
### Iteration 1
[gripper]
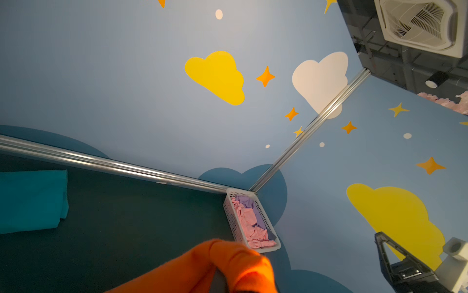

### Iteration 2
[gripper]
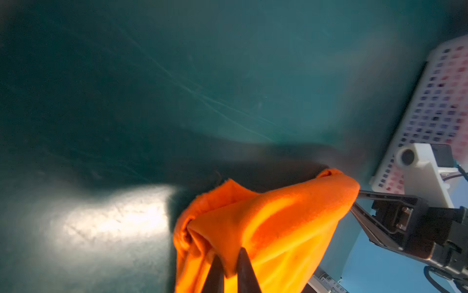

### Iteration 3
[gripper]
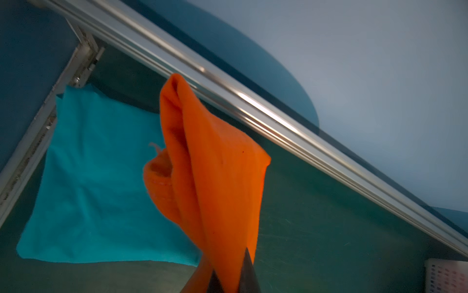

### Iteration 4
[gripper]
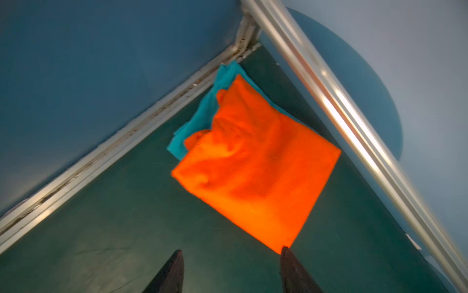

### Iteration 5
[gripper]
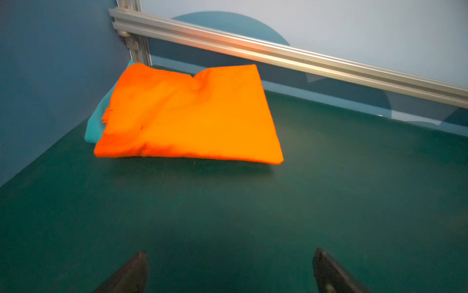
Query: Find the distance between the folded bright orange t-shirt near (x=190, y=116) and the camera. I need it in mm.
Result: 200
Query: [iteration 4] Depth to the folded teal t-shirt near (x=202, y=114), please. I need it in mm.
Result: 275
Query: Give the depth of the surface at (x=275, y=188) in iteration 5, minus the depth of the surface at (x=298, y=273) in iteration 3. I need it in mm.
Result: -112
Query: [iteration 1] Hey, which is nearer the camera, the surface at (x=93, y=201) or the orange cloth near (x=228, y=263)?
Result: orange cloth near (x=228, y=263)
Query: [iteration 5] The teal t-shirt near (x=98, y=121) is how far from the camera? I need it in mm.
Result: 206
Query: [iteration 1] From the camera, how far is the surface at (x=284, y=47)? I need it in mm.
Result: 569
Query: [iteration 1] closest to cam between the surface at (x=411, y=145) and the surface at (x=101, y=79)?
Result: surface at (x=101, y=79)
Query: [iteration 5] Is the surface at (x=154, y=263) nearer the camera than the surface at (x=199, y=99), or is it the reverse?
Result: surface at (x=154, y=263)
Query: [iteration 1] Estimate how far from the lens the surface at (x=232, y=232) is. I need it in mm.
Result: 833
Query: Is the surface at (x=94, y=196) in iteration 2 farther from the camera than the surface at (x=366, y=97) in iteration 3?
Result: no
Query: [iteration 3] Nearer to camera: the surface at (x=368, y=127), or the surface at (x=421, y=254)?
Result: surface at (x=368, y=127)
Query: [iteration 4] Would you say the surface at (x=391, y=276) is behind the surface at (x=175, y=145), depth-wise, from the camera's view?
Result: yes
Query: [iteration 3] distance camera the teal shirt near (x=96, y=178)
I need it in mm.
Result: 196
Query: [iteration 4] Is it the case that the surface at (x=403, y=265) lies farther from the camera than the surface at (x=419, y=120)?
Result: yes
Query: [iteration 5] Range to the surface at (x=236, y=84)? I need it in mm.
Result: 252
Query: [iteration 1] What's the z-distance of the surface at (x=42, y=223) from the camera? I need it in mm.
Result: 429
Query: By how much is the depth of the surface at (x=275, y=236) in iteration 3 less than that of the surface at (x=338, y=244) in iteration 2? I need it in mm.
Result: 108
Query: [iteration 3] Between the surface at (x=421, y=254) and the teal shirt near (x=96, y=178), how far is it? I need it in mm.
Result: 823
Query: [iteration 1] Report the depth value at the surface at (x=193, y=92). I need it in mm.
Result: 576
